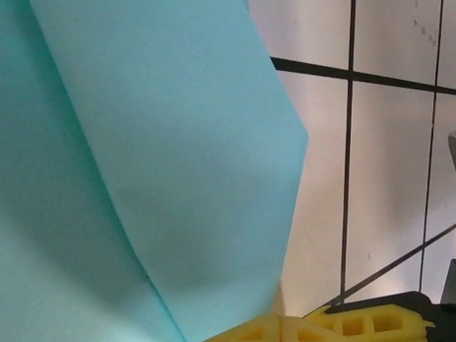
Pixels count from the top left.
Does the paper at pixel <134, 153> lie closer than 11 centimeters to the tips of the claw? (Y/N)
Y
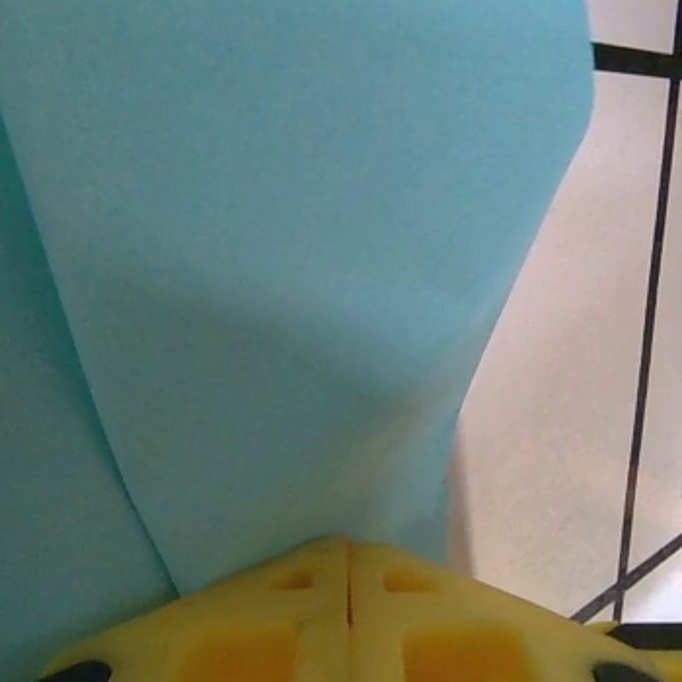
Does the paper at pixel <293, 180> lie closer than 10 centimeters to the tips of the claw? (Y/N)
Y
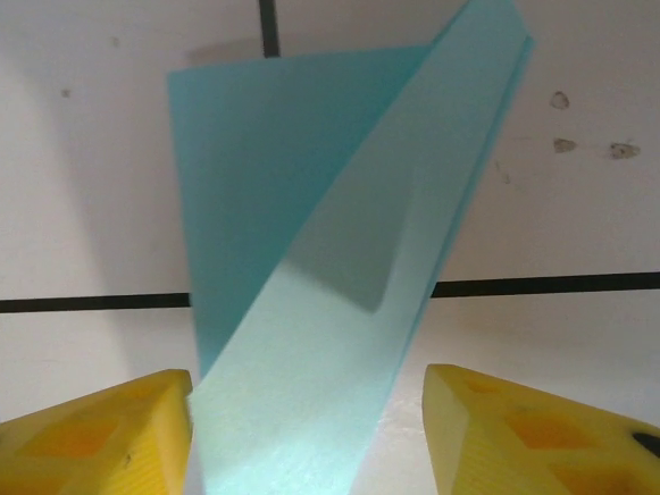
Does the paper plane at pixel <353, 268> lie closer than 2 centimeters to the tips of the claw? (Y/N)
N
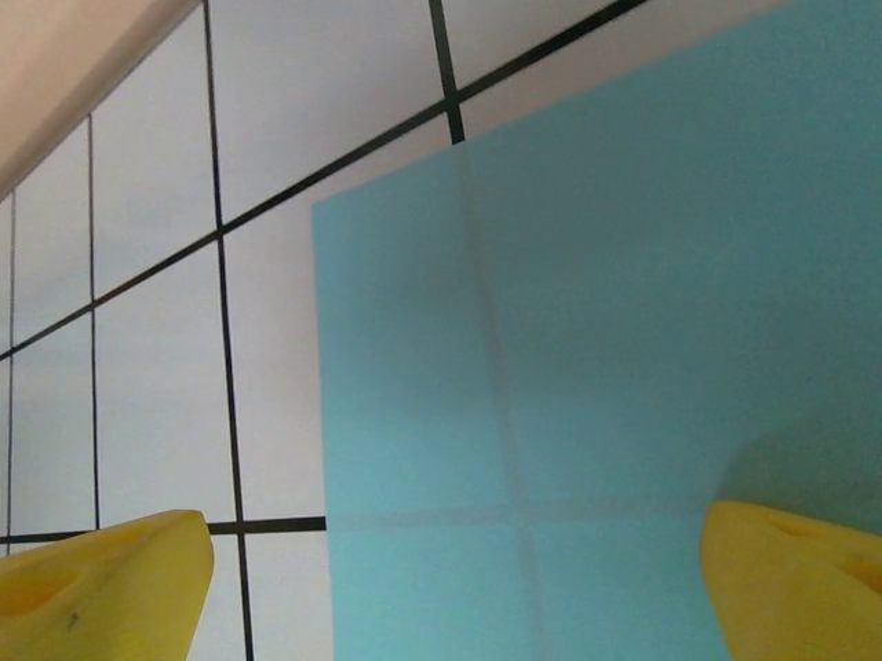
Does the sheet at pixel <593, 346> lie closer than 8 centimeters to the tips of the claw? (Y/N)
Y
